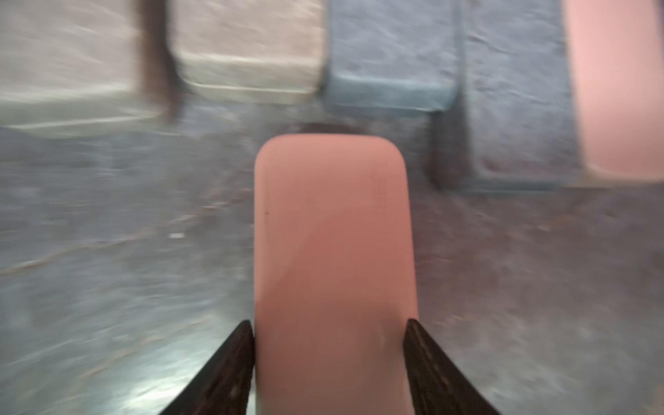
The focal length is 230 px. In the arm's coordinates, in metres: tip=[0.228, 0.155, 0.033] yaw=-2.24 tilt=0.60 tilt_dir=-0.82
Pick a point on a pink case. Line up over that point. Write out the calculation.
Pink case: at (334, 250)
Going straight down, the gripper lands at: (329, 336)
Gap right in the picture ~ 0.001 m
Gap up in the picture ~ 0.033 m
Picture right, in the arm's axes = (cos(yaw), sin(yaw)) = (cos(-2.24), sin(-2.24)) = (-0.620, -0.784)
Picture up, in the arm's axes = (-sin(yaw), cos(yaw)) = (0.784, -0.620)
Move = gap right * picture right + gap up * picture up = 0.001 * (-0.620, -0.784) + 0.033 * (0.784, -0.620) = (0.025, -0.021) m
Goal = tip + move = (0.228, 0.155) + (0.025, -0.021) = (0.253, 0.134) m
Distance to move = sqrt(0.025**2 + (-0.021)**2) = 0.033 m
Lined up before the move (within 0.02 m)? 0.033 >= 0.02, so no
